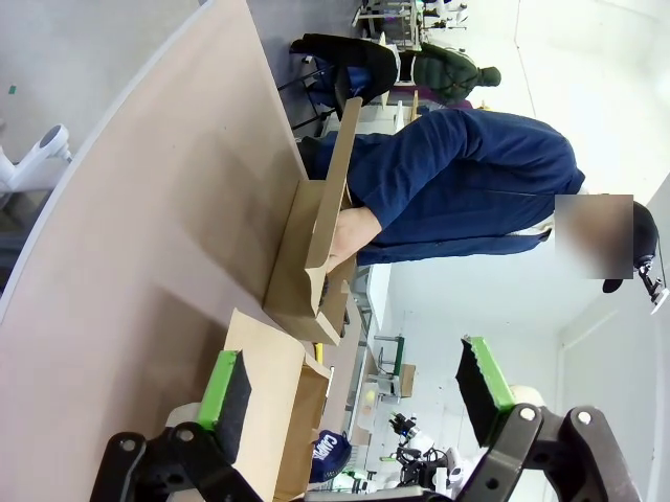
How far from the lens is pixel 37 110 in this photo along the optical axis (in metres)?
0.704

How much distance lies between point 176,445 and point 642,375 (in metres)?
3.241

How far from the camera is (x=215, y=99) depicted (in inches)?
15.04

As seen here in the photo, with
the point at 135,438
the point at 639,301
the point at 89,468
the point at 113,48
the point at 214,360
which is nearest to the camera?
the point at 135,438

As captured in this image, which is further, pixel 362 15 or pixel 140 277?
pixel 362 15

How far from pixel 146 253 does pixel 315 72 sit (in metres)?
2.272

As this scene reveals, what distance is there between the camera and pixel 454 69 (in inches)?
97.86

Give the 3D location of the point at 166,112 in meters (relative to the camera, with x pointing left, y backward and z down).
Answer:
(0.156, -0.312, -0.134)

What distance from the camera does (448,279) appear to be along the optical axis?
3479 mm

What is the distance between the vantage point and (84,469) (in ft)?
0.761

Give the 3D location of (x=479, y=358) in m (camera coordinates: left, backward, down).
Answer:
(-0.051, -0.123, 0.036)

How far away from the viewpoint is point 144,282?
0.314 m

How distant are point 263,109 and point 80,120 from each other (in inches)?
29.10

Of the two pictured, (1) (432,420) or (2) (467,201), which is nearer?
(2) (467,201)

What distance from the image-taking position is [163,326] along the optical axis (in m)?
0.344

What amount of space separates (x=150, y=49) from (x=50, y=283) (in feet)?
3.875

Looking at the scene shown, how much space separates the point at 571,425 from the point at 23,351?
11.66 inches

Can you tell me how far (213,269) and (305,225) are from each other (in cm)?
20.7

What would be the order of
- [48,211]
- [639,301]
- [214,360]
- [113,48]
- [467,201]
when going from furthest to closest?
[639,301], [113,48], [467,201], [214,360], [48,211]

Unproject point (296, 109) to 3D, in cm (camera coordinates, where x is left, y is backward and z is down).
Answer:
(24.8, -234.7, -96.2)

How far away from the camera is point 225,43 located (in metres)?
0.378

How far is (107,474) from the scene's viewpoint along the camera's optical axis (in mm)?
70

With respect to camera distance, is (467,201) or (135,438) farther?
(467,201)
